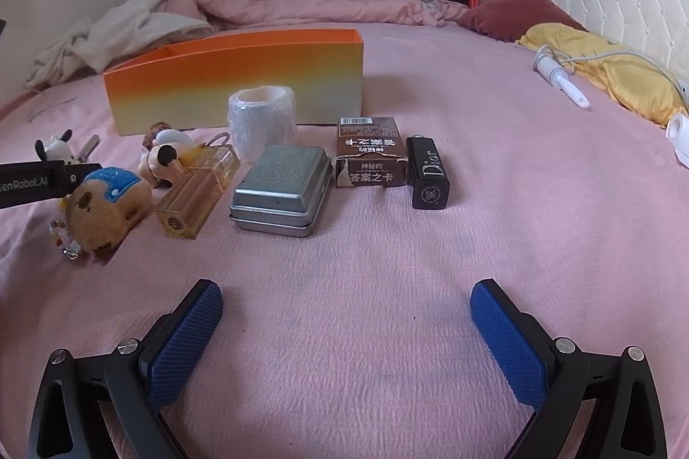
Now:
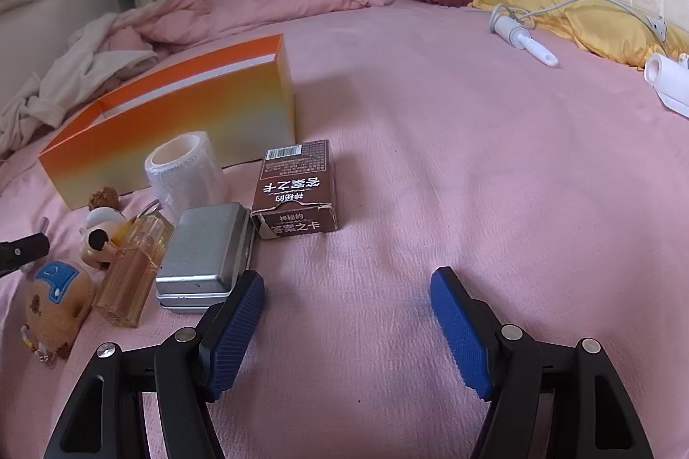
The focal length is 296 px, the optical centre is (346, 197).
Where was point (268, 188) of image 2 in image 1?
[350, 142]
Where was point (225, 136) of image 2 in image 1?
[303, 97]
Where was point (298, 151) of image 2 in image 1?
[369, 121]
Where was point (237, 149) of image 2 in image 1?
[310, 112]
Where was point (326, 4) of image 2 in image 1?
[383, 14]
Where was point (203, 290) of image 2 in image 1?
[280, 207]
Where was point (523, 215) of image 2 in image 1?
[549, 205]
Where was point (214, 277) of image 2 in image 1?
[295, 196]
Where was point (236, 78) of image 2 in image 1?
[327, 50]
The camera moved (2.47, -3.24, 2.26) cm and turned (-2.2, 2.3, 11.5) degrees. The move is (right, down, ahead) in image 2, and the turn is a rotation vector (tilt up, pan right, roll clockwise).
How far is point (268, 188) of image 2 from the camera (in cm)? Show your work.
In image 1: (350, 142)
Lens distortion: small
With the camera's turn undone = (350, 142) rotated by (2.2, -2.3, -11.5) degrees = (326, 132)
Parallax in x = 326 - 268 = 58 px
Pixels from centre = 326 - 346 = -20 px
Depth = (focal length × move right - pixels from centre × move ahead) / parallax = (296 × 2.47 - (-20) × 2.26) / 58 = (731.12 - (-45.2)) / 58 = 776.32 / 58 = 13.4 cm
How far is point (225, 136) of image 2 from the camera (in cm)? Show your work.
In image 1: (303, 97)
Lens distortion: too large to triangulate
Estimated depth ≈ 18.1 cm
